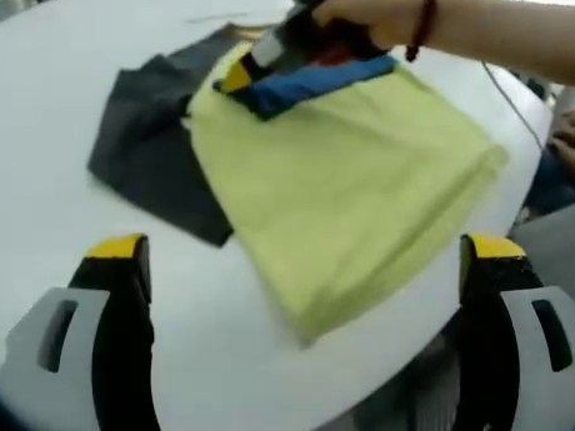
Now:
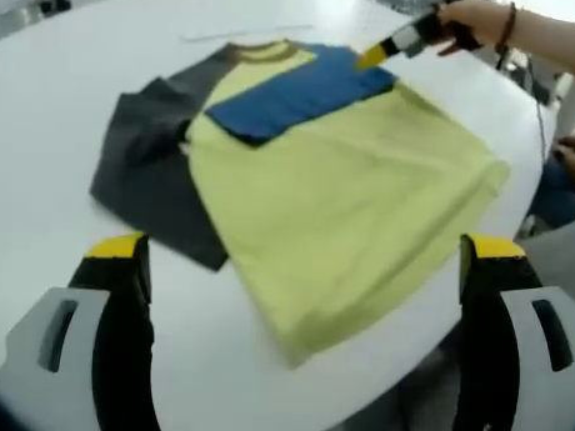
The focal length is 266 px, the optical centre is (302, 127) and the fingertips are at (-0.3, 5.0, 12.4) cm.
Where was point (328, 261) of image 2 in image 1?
[335, 237]
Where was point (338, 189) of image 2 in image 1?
[342, 165]
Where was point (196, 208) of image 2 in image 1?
[199, 182]
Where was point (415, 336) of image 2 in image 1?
[423, 317]
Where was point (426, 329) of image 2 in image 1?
[435, 308]
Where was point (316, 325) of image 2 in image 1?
[326, 302]
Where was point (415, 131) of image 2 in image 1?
[415, 113]
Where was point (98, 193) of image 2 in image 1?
[95, 168]
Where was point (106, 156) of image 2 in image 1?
[105, 131]
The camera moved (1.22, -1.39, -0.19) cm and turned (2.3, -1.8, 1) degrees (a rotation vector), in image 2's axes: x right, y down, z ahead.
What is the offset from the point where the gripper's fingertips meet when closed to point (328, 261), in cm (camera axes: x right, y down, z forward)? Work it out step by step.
In image 1: (335, 237)
Lens distortion: noticeable, but triangulation still works here
Without the rotation = (335, 237) rotated by (-2.3, 1.8, -1) degrees = (346, 250)
Shift in x = 346 - 328 = 18 px
Pixels from centre = 346 - 302 = 44 px
Depth = (focal length · move right - pixels from centre · move ahead) / shift = (266 · 1.22 - 44 · (-0.19)) / 18 = (324.52 - (-8.36)) / 18 = 332.88 / 18 = 18.5 cm
Right of the camera ≈ 2.0 cm
Down from the camera ≈ 10.3 cm
From the fingertips = (right, down, depth) - fingertips = (2.0, 10.3, 18.5) - (-0.3, 5.0, 12.4) = (2.3, 5.3, 6.1) cm
Is that point where the fingertips would close? no
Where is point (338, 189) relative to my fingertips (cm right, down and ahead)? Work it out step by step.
In image 1: (342, 165)
Lens distortion: too large to triangulate
Depth by eye ≈ 24.5 cm
Right of the camera = (x - centre x) · depth / focal length = (338 - 302) · 24.5 / 266 = 3.3 cm
Down from the camera = (y - centre y) · depth / focal length = (189 - 127) · 24.5 / 266 = 5.7 cm
From the fingertips = (right, down, depth) - fingertips = (3.3, 5.7, 24.5) - (-0.3, 5.0, 12.4) = (3.6, 0.7, 12.1) cm
Is that point where the fingertips would close? no
